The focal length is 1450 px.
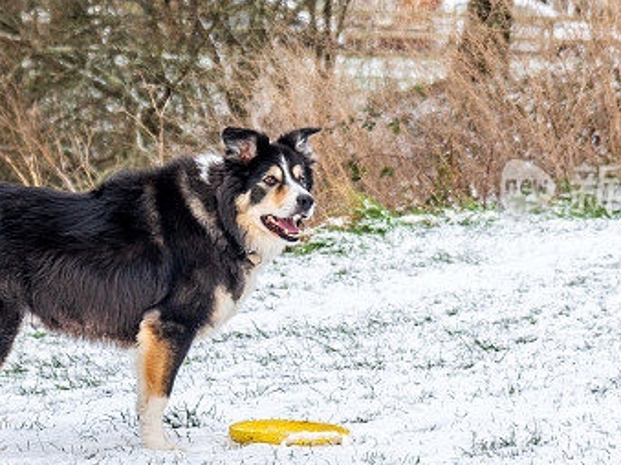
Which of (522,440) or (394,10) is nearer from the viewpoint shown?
(522,440)

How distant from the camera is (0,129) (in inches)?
592

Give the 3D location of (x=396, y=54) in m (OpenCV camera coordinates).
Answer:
(0.78, -1.63, 13.28)

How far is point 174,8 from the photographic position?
48.5 feet

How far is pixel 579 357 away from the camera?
727 centimetres

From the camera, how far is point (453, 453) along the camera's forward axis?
5.63m

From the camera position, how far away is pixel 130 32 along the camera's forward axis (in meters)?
14.8

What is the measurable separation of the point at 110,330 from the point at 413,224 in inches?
223

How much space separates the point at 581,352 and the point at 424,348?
87 cm

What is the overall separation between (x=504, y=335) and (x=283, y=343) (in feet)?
4.07

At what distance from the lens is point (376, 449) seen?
5738mm

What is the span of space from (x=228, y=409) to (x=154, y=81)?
8310mm

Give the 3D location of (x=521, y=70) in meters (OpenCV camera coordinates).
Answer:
(1.73, -1.34, 12.18)

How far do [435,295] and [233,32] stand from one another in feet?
20.8

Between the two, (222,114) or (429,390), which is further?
(222,114)

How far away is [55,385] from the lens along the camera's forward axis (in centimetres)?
762

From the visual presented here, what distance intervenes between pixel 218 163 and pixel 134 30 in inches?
362

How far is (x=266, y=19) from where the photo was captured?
47.9 feet

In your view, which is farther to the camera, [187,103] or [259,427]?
[187,103]

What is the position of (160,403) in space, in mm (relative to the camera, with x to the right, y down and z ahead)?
(-595, 679, 5743)

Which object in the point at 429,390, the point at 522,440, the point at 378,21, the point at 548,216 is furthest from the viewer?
the point at 378,21

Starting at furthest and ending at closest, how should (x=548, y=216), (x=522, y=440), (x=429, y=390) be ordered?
(x=548, y=216) → (x=429, y=390) → (x=522, y=440)

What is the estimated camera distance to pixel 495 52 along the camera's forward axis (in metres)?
12.1
